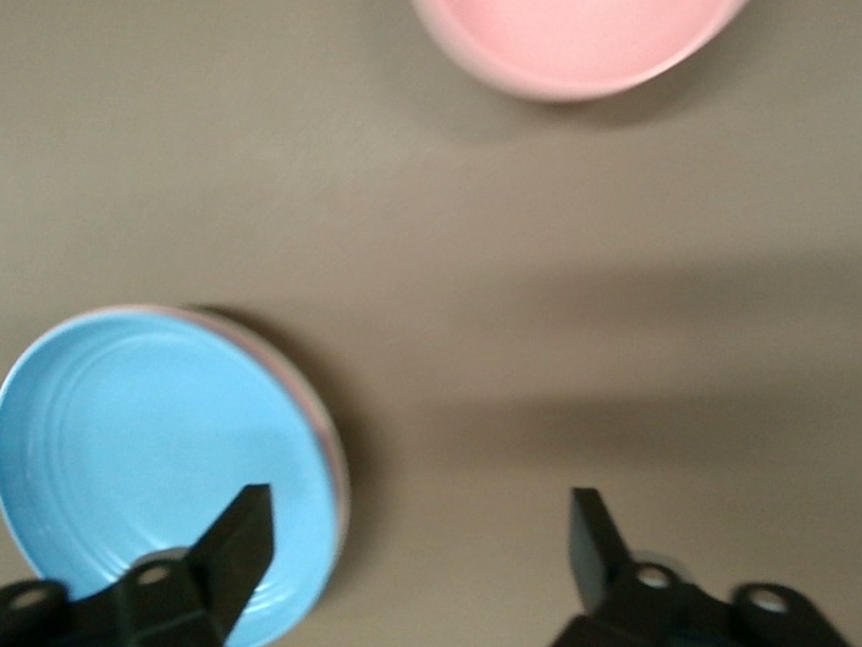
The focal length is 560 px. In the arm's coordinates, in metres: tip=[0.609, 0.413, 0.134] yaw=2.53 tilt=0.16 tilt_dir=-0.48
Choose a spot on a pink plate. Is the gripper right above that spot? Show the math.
Pink plate: at (561, 28)
Where the gripper would land: (482, 380)
Offset right in the image ≈ 0.040 m
Offset up in the image ≈ 0.172 m
Image right, in the arm's axes = (cos(yaw), sin(yaw)) = (cos(2.53), sin(2.53)) = (-0.819, 0.574)
Image up, in the arm's axes = (-sin(yaw), cos(yaw)) = (-0.574, -0.819)
Move = offset right * image right + offset up * image up = 0.040 * (-0.819, 0.574) + 0.172 * (-0.574, -0.819) = (-0.131, -0.118) m
Goal = tip + move = (0.609, 0.413) + (-0.131, -0.118) = (0.478, 0.295) m
Length of the move = sqrt((-0.131)^2 + (-0.118)^2) = 0.176 m
Lined up (within 0.02 m)? 0.176 >= 0.02, so no
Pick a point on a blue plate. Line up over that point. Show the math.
Blue plate: at (140, 412)
Where the gripper would land: (482, 380)
Offset right in the image ≈ -0.195 m
Offset up in the image ≈ -0.020 m
Image right, in the arm's axes = (cos(yaw), sin(yaw)) = (cos(2.53), sin(2.53)) = (-0.819, 0.574)
Image up, in the arm's axes = (-sin(yaw), cos(yaw)) = (-0.574, -0.819)
Move = offset right * image right + offset up * image up = -0.195 * (-0.819, 0.574) + (-0.020) * (-0.574, -0.819) = (0.171, -0.096) m
Goal = tip + move = (0.609, 0.413) + (0.171, -0.096) = (0.780, 0.317) m
Length of the move = sqrt(0.171^2 + (-0.096)^2) = 0.196 m
Lined up before moving (within 0.02 m)? 0.196 >= 0.02, so no
